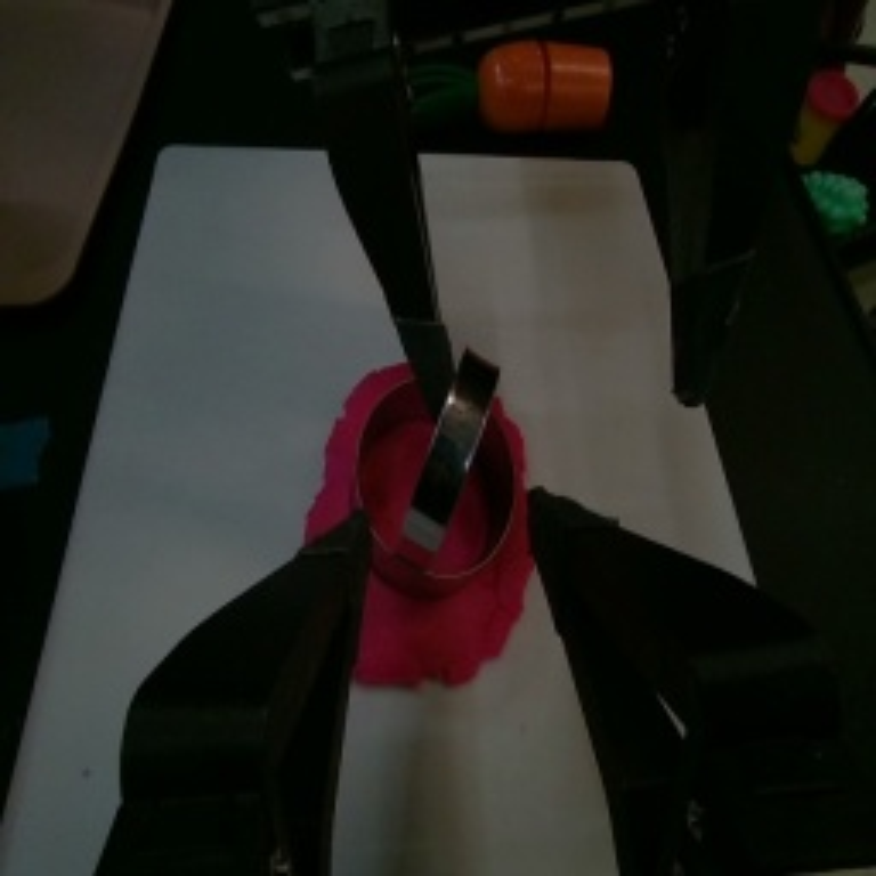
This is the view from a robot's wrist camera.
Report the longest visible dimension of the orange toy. 7.3 cm.
